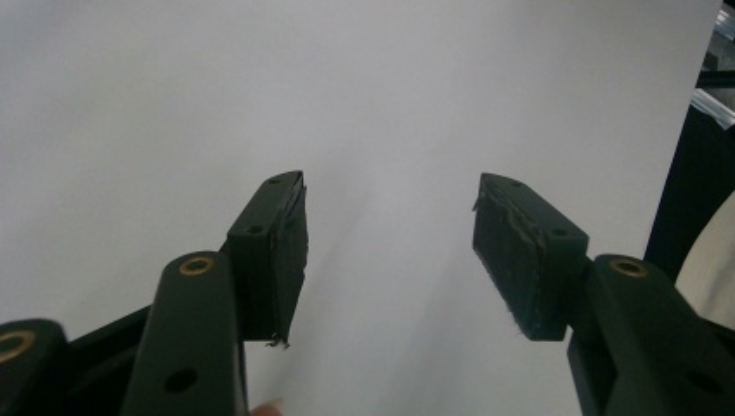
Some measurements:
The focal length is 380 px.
the spot at (x=99, y=297) camera depth: 0.14 metres.
Euclidean the spot at (x=99, y=297)–the spot at (x=654, y=186): 0.28 metres.
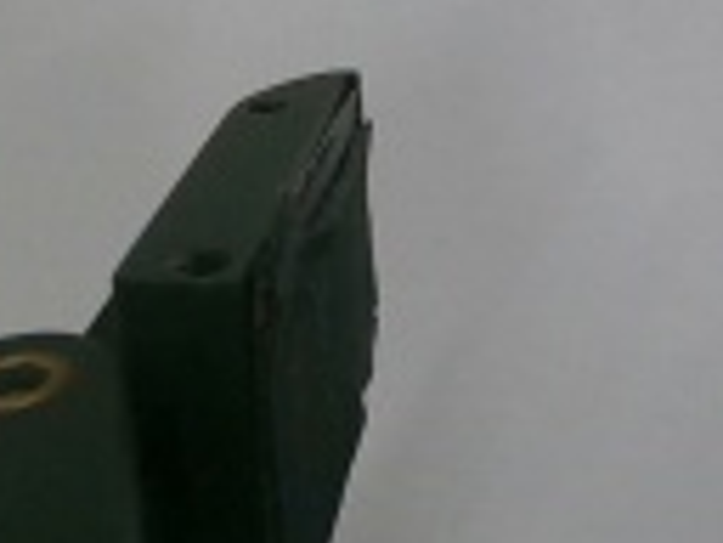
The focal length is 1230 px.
the spot at (x=703, y=36) camera depth: 0.18 metres.
Euclidean the spot at (x=703, y=36)–the spot at (x=217, y=14): 0.07 metres.
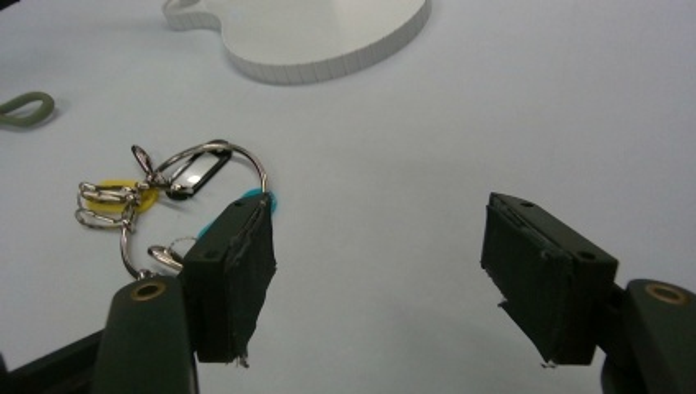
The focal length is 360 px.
the spot at (x=568, y=168) camera depth: 0.17 metres.
Euclidean the spot at (x=319, y=232)–the spot at (x=192, y=279): 0.11 metres.
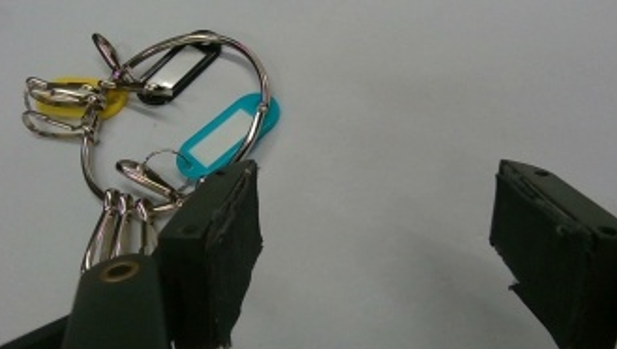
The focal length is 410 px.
the spot at (x=422, y=17) camera depth: 0.18 metres.
Euclidean the spot at (x=19, y=333)–the spot at (x=117, y=130): 0.09 metres.
